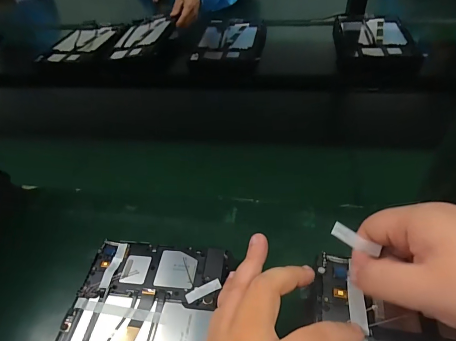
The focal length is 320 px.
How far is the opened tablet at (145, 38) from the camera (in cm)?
79.9
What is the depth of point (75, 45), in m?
0.797
